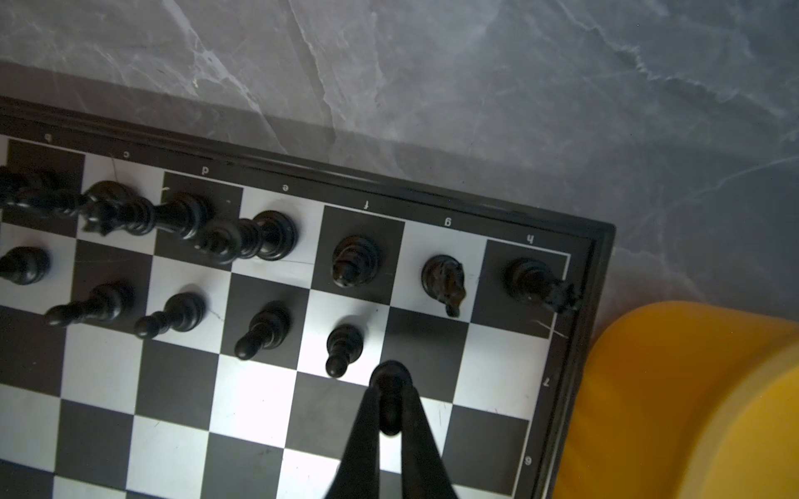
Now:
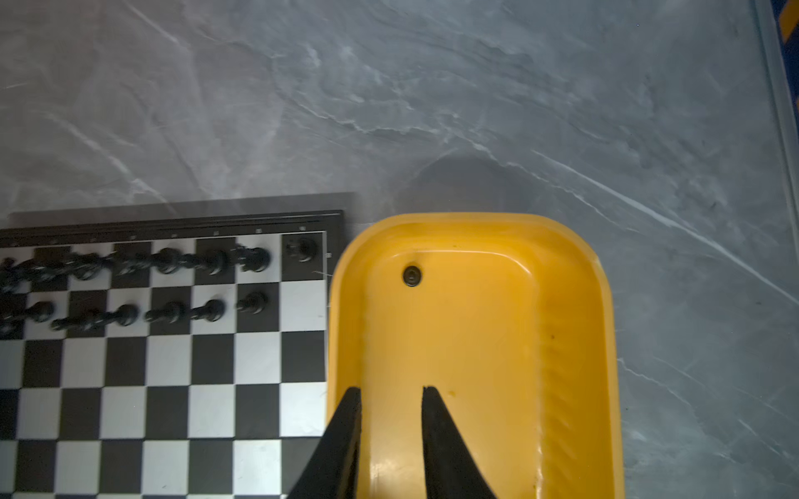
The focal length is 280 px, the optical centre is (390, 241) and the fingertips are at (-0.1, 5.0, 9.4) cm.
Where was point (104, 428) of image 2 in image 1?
[133, 477]
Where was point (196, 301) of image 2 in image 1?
[311, 317]
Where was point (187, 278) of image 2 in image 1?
[300, 273]
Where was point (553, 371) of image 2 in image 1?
out of view
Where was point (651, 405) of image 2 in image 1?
out of view
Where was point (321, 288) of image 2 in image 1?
[539, 351]
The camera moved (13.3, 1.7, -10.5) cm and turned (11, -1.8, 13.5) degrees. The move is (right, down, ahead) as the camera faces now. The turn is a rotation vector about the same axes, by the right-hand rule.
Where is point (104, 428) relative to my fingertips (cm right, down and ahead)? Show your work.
In image 1: (133, 477)
Lens distortion: small
Without the rotation = (133, 477) rotated by (-11, 1.8, -13.5) degrees = (171, 649)
Disparity in y = 649 - 428 = 221 px
Pixels from centre = 649 - 241 = 408 px
Depth = (focal length × move down - pixels from centre × move ahead) / disparity = (280 × 1.7 - 408 × (-10.5)) / 221 = (476 - (-4284)) / 221 = 4760 / 221 = 21.5 cm
Right of the camera ≈ -21.9 cm
Down from the camera ≈ 13.5 cm
Offset = (right, down, depth) - fingertips = (-21.9, 13.5, 21.5) - (-0.1, 5.0, 9.4) = (-21.8, 8.5, 12.1) cm
Between the fingers? no
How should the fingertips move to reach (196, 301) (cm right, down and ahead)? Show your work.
In image 1: (311, 317)
Lens distortion: small
Without the rotation = (311, 317) rotated by (-11, 1.8, -13.5) degrees = (342, 395)
Disparity in x = 342 - 196 = 146 px
Pixels from centre = 342 - 390 = -48 px
Depth = (focal length × move right - pixels from centre × move ahead) / disparity = (280 × 13.3 - (-48) × (-10.5)) / 146 = (3724 - 504) / 146 = 3220 / 146 = 22.1 cm
Right of the camera ≈ -15.3 cm
Down from the camera ≈ 4.4 cm
Offset = (right, down, depth) - fingertips = (-15.3, 4.4, 22.1) - (-0.1, 5.0, 9.4) = (-15.2, -0.6, 12.7) cm
Between the fingers? no
